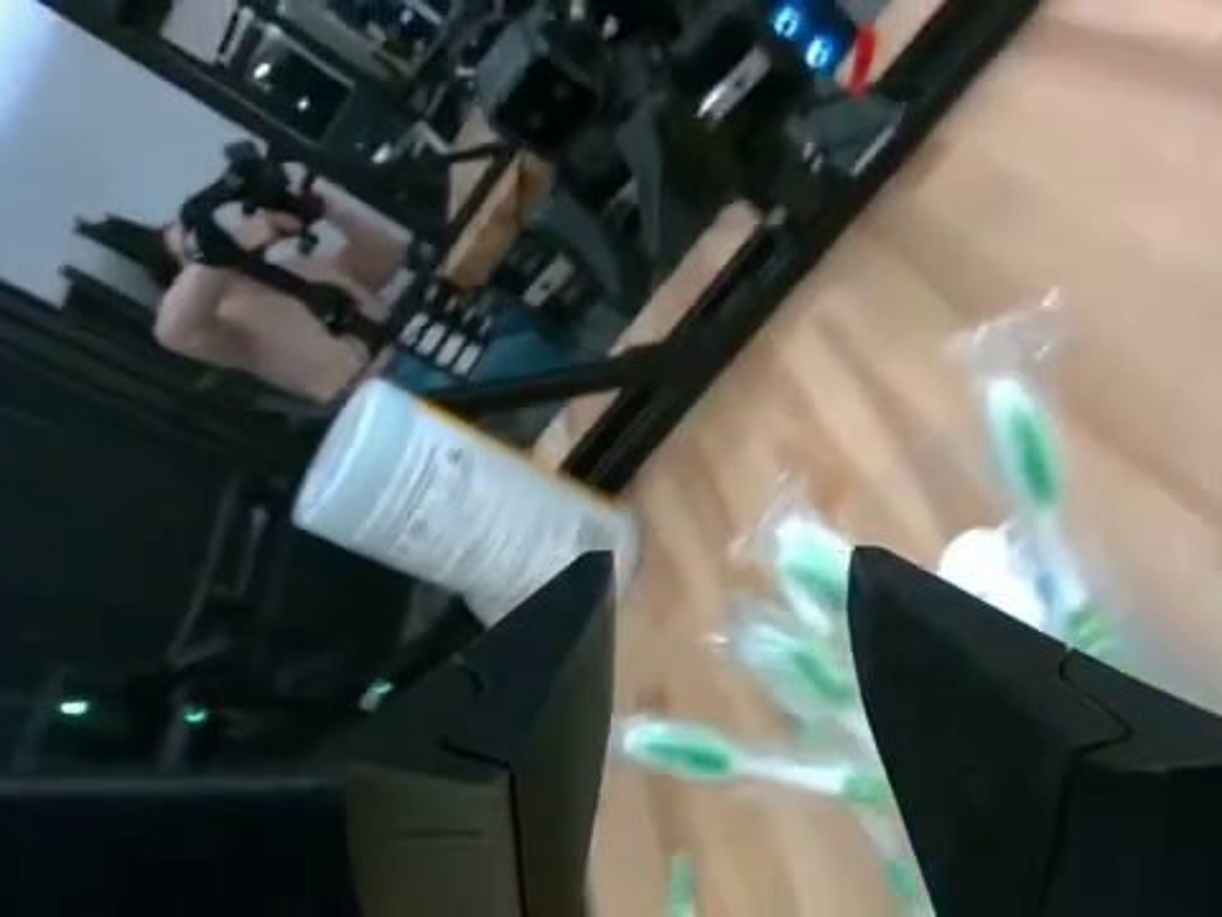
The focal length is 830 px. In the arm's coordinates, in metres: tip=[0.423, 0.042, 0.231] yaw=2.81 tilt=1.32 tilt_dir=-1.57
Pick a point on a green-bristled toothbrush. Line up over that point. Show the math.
Green-bristled toothbrush: pixel (681, 750)
Spot straight below the gripper: right of the image
Error right in the image ≈ -0.110 m
Error up in the image ≈ 0.044 m
Image right, in the arm's axes = (cos(yaw), sin(yaw)) = (cos(2.81), sin(2.81)) = (-0.946, 0.326)
Image up, in the arm's axes = (-sin(yaw), cos(yaw)) = (-0.326, -0.946)
Move = error right × image right + error up × image up = -0.110 × (-0.946, 0.326) + 0.044 × (-0.326, -0.946) = (0.090, -0.077) m
Target = tip + move = (0.423, 0.042) + (0.090, -0.077) = (0.513, -0.035) m
Distance to move = √(0.090² + (-0.077)²) = 0.118 m
Lined up already (within 0.02 m)? 0.118 ≥ 0.02, so no
